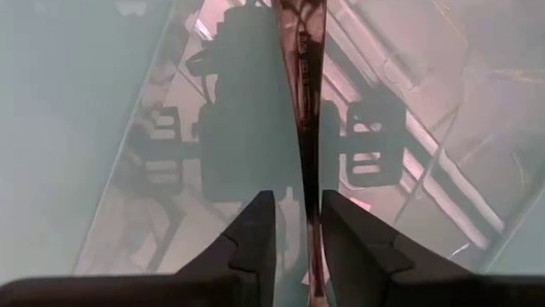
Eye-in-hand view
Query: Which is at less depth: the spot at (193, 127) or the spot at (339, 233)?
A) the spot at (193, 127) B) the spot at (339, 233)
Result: B)
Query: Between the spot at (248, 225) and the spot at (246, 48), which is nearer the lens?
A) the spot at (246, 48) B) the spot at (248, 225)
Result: B)
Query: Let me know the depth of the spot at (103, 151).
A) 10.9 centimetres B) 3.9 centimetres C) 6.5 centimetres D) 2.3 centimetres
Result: A)
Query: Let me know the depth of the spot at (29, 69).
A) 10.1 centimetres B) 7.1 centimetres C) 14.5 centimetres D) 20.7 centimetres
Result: A)
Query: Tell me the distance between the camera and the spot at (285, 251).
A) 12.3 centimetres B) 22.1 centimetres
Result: A)
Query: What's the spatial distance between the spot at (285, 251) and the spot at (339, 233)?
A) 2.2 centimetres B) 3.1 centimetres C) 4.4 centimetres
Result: C)
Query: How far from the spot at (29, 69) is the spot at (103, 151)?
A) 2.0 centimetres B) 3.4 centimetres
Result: B)
